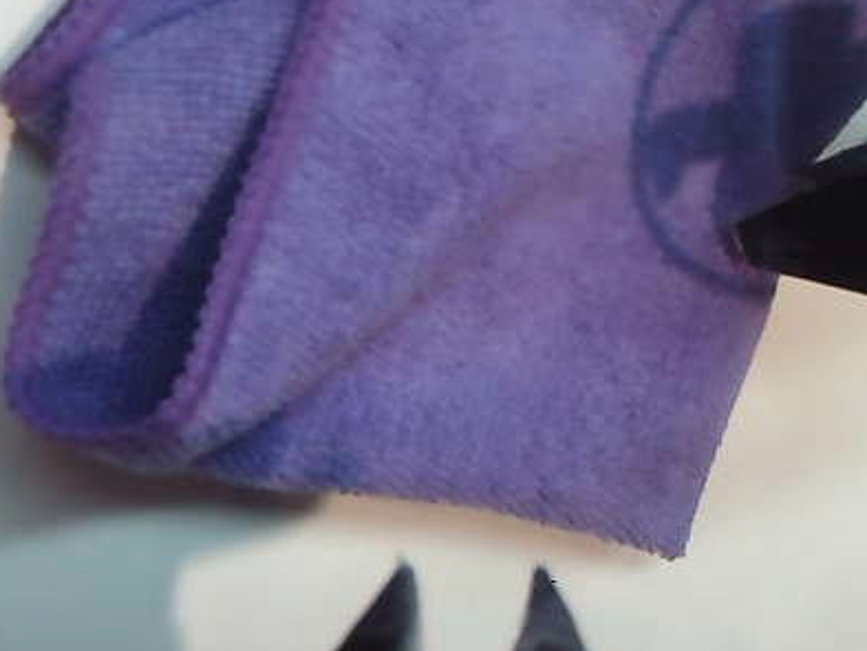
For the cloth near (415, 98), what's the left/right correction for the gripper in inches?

Left 0.7 inches

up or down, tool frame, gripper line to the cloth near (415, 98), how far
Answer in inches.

Up 0.6 inches

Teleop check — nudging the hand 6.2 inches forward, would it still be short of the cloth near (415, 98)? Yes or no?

No

